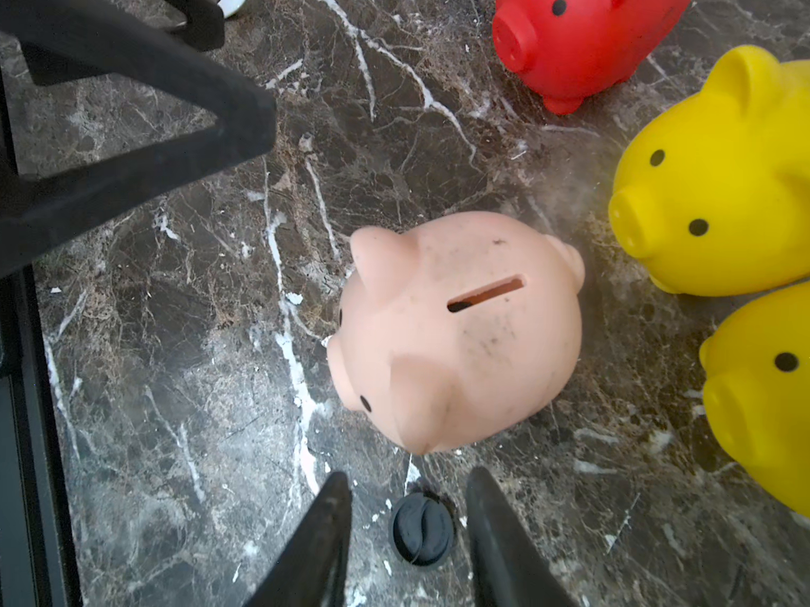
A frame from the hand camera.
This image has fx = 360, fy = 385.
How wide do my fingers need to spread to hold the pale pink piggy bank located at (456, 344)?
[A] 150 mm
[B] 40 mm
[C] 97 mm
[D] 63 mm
C
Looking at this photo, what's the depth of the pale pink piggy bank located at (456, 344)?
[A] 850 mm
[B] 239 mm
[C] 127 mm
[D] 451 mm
C
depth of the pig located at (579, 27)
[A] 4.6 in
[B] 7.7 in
B
